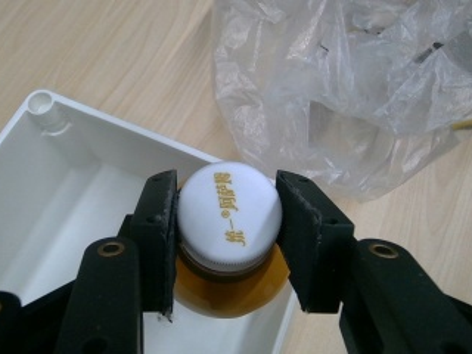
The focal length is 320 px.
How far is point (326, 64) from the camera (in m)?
0.224
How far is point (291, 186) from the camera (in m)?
0.095
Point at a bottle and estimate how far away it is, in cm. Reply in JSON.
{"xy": [230, 263], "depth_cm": 8.5}
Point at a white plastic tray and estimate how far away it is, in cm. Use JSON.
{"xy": [43, 199], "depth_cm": 25.4}
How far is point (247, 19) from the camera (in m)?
0.234
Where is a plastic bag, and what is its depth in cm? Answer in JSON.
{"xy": [360, 81], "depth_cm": 22.8}
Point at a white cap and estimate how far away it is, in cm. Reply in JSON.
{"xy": [227, 207], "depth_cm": 9.2}
